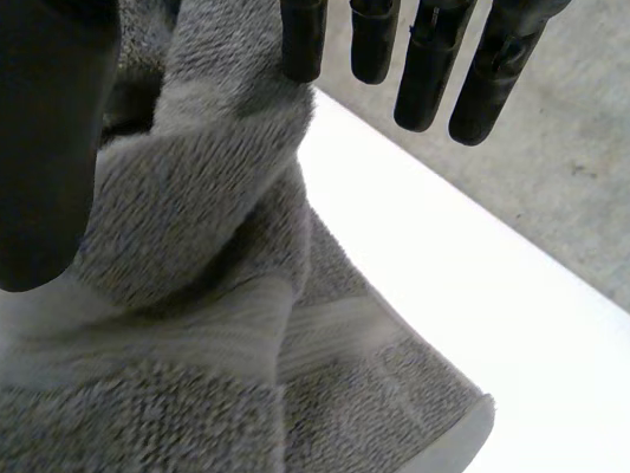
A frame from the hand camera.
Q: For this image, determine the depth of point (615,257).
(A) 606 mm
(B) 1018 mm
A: A
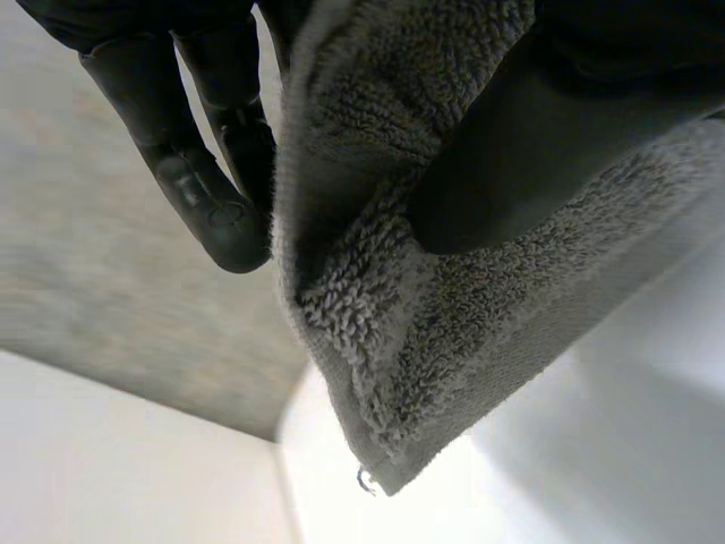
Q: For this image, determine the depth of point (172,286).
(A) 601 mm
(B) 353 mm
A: A
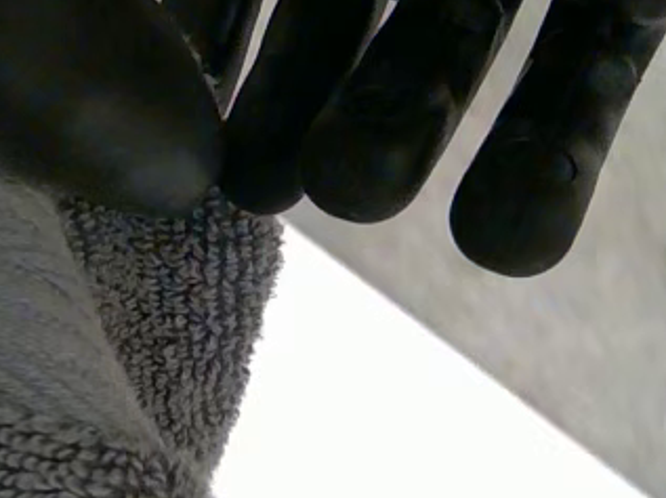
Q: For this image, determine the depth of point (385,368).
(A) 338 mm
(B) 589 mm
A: B
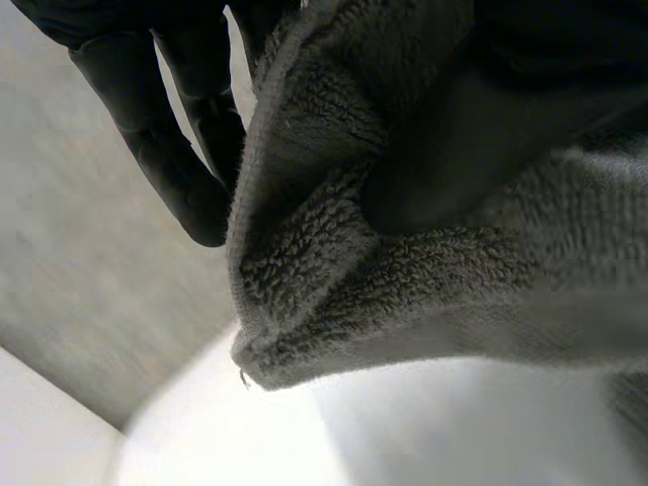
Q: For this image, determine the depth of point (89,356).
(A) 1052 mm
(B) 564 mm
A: B
